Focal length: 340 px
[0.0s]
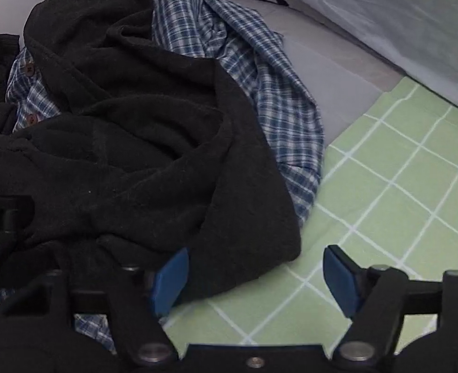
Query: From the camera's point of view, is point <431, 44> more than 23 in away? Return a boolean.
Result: false
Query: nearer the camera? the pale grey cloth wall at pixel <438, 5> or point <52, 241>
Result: point <52, 241>
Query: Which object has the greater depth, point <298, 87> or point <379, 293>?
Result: point <298, 87>
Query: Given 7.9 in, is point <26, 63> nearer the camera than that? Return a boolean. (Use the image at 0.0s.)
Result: false
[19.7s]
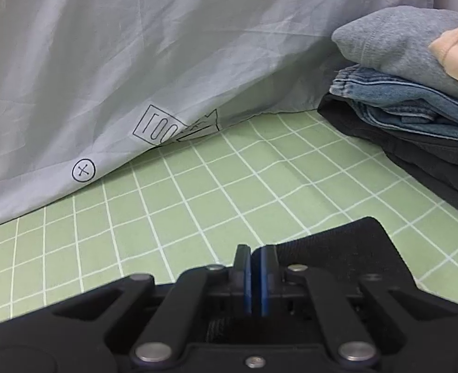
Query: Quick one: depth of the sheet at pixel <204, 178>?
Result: 14.1 in
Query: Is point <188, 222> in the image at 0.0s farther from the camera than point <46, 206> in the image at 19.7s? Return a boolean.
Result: false
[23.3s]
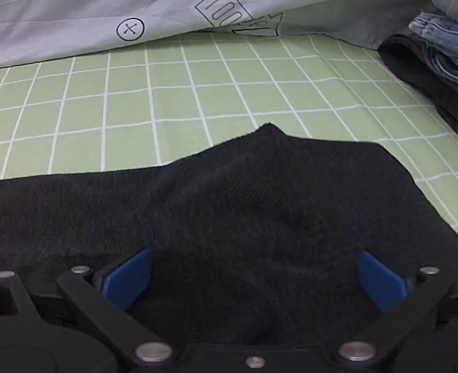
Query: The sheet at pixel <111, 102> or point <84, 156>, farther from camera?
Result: the sheet at pixel <111, 102>
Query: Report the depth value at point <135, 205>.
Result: 7.1 in
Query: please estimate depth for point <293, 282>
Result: 6.0 in
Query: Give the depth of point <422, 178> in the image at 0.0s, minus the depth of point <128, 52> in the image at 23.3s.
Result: -4.2 in
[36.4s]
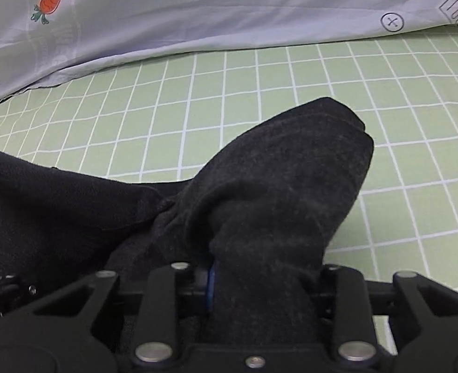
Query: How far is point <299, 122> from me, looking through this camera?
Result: 5.2 in
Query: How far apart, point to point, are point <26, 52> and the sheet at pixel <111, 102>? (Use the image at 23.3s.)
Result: 5.7 in
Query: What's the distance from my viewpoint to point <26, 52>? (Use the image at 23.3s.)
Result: 12.0 in
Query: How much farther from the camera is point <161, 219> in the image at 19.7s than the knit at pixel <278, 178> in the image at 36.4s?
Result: 7.9 in
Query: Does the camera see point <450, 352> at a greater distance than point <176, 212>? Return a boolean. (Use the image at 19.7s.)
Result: false
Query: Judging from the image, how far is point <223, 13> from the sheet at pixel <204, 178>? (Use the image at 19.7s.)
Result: 6.8 in
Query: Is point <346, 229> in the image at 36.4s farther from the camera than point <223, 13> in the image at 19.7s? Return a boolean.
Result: false
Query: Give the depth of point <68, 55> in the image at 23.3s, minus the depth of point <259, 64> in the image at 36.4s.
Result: -2.9 in
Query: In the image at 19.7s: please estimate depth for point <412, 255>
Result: 9.3 in
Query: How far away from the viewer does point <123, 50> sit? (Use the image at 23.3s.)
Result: 13.0 in
